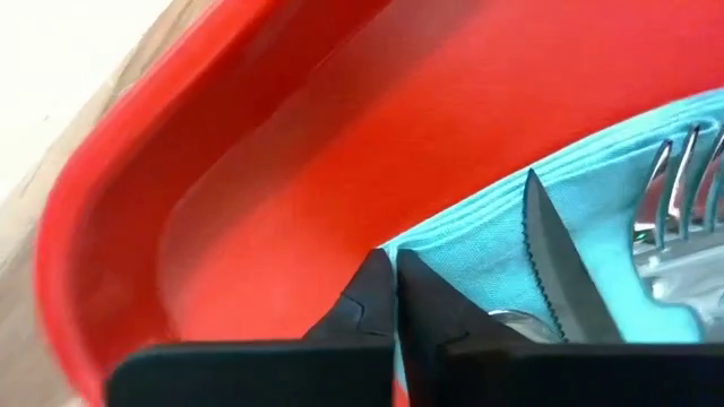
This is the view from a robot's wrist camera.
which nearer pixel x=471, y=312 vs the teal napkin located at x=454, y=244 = pixel x=471, y=312
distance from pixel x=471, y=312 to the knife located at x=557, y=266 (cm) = 6
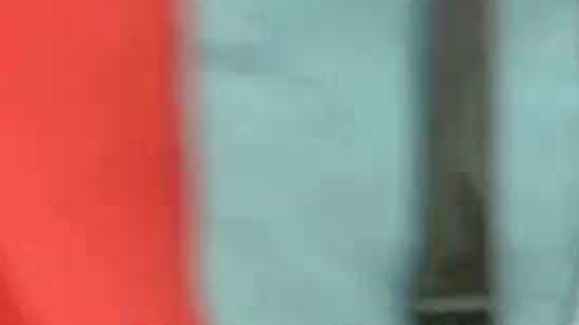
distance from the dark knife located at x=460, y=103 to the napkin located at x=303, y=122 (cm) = 4
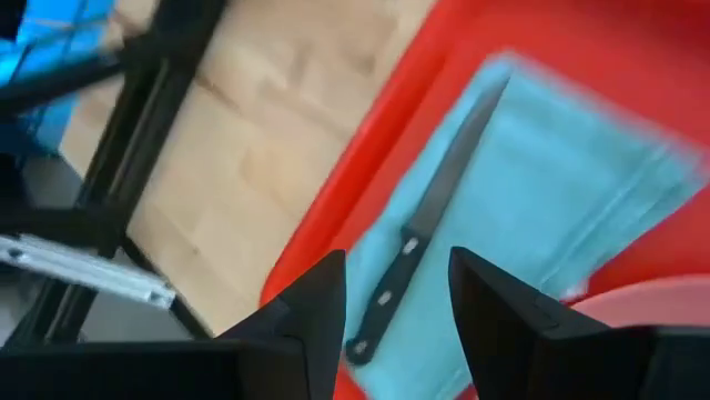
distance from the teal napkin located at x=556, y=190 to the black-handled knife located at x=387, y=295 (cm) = 12
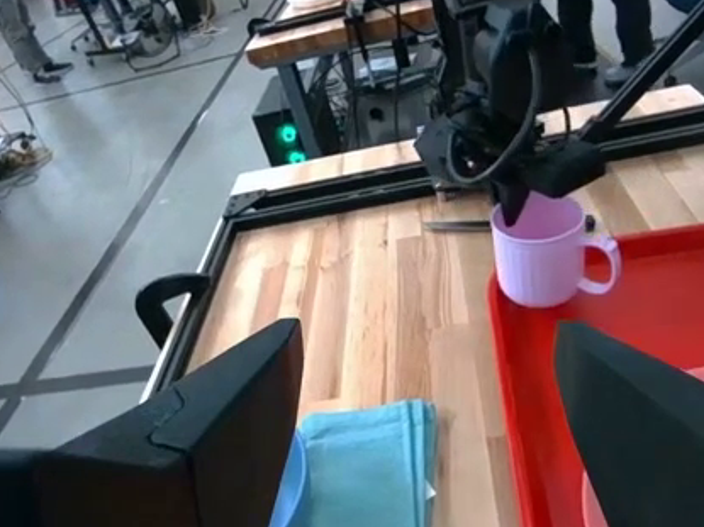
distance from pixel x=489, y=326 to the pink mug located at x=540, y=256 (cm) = 11
